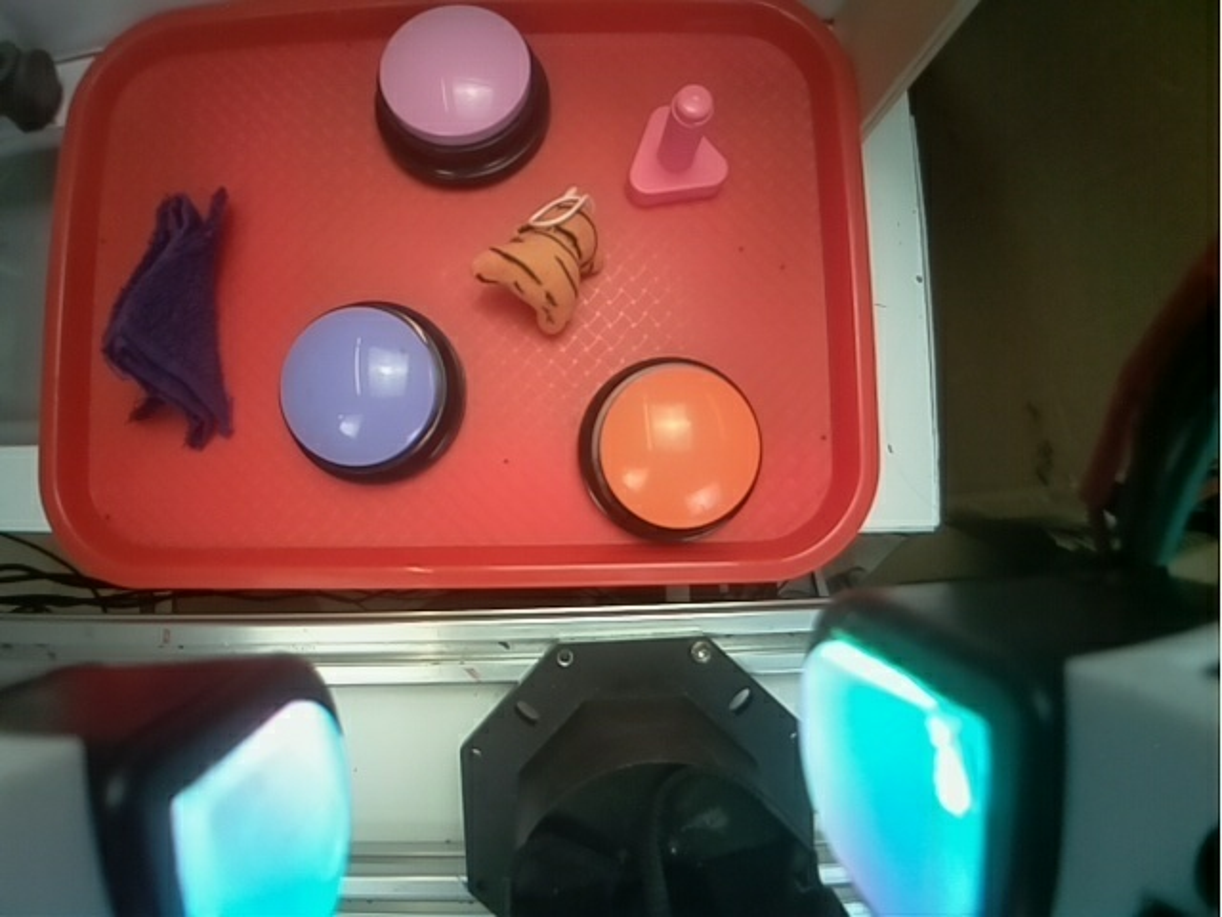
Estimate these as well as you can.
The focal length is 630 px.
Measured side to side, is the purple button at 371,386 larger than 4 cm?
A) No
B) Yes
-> B
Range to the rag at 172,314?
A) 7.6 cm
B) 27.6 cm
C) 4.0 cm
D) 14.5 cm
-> B
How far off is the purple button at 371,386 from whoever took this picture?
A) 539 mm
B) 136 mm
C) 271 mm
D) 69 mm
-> C
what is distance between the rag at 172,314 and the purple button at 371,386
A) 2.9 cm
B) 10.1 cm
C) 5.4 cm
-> B
